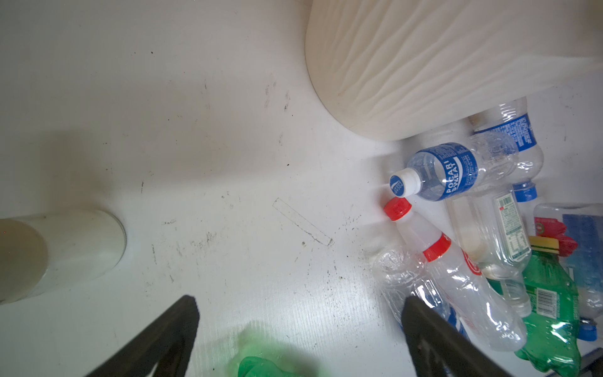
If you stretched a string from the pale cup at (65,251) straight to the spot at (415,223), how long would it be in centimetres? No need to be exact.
33
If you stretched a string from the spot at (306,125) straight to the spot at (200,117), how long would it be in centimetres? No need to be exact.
13
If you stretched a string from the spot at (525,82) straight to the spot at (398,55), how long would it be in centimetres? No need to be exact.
8
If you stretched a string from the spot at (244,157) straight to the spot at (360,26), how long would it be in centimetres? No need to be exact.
16
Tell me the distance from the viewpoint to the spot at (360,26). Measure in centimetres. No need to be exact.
16
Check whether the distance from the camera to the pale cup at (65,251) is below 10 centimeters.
No
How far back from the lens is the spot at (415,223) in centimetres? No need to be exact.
26
